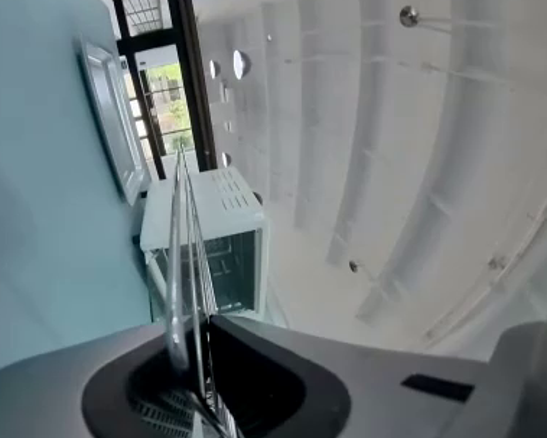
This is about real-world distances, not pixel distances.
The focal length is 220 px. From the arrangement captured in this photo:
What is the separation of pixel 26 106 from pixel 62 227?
129 millimetres

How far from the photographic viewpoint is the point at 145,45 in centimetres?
51.7

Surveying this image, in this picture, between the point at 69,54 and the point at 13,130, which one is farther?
the point at 69,54

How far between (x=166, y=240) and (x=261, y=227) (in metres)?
0.184

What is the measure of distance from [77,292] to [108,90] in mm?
424

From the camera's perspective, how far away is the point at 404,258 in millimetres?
3344

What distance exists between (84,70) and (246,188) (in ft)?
1.324

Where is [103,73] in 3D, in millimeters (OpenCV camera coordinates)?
(-327, -308, 302)

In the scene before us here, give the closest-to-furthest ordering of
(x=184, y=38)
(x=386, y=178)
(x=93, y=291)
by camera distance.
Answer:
(x=93, y=291), (x=184, y=38), (x=386, y=178)

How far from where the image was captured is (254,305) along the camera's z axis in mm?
617

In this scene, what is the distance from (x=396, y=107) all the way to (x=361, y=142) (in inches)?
33.82

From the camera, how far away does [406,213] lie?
3171 mm

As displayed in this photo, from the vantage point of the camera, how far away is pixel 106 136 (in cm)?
27.3

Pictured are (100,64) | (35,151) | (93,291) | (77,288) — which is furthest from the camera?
(100,64)

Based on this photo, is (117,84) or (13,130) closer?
(13,130)

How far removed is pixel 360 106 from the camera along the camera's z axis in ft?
11.088

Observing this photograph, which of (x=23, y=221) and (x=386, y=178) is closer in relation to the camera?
(x=23, y=221)

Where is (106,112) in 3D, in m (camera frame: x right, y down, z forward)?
(-0.305, -0.209, 0.306)

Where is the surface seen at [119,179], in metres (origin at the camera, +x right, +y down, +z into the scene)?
(-0.273, -0.071, 0.323)

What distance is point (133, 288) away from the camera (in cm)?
32.6

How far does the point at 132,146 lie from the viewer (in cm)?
45.2

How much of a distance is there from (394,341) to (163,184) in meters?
4.498

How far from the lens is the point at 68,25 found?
0.525 ft
